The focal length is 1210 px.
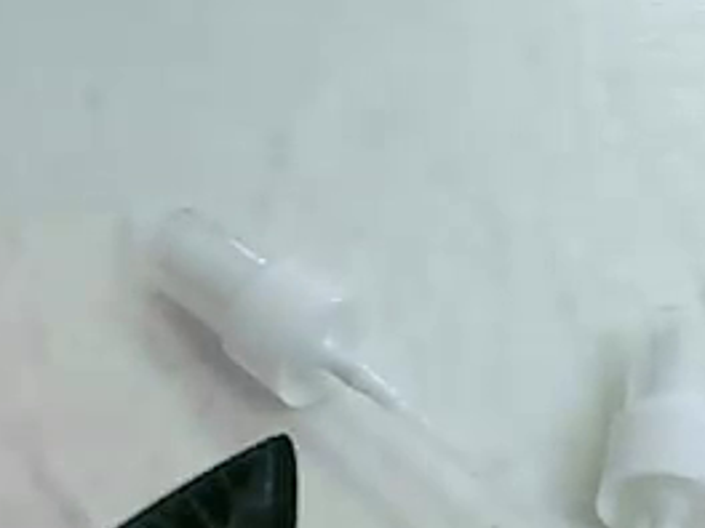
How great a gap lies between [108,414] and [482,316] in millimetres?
72

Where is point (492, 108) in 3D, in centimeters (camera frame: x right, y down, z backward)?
(3.0, -3.3, -26.1)

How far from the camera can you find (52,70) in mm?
265

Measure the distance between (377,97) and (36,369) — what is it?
3.72 inches

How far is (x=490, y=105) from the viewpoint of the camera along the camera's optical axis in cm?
26.2

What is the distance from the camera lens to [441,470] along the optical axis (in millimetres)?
208

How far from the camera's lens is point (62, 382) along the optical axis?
0.216 metres

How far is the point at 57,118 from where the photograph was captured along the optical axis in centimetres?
25.6

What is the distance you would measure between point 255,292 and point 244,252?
1.2 cm

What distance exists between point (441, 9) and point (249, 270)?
10.0cm

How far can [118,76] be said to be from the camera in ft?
0.868

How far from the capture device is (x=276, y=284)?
0.206m

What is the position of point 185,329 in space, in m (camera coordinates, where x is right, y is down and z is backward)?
(-0.031, 0.012, -0.224)

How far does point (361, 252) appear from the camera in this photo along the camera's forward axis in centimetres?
23.7

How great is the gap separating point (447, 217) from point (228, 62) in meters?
0.063

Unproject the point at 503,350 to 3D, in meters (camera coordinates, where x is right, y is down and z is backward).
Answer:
(0.028, 0.016, -0.224)

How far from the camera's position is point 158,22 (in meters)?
0.275

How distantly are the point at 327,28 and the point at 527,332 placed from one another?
0.091 m
